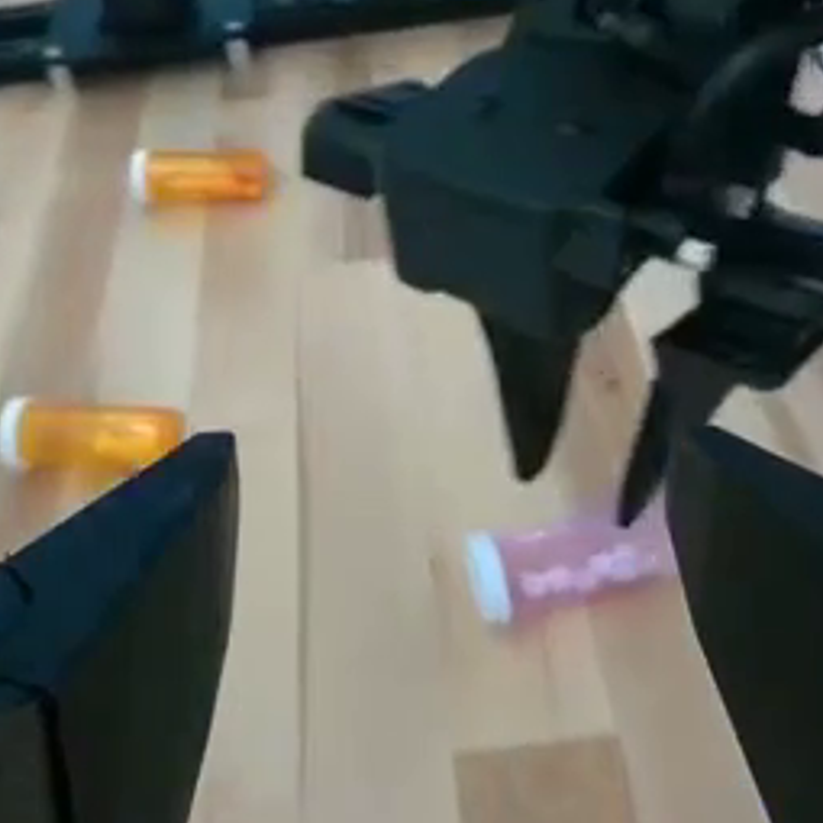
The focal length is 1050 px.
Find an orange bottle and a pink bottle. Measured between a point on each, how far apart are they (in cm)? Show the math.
Orange bottle: pixel (175, 175), depth ≈ 51.0 cm
Pink bottle: pixel (550, 569), depth ≈ 33.5 cm
Offset in the image plane ≈ 20.9 cm
Depth offset = 51.0 - 33.5 = 17.5 cm
Distance = √(offset in the image plane² + depth offset²) = √(20.9² + 17.5²) = 27.3 cm
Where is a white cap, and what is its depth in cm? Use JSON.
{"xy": [485, 559], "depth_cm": 34.1}
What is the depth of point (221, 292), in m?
0.463
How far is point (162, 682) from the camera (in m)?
0.079
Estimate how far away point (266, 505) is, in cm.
36.9
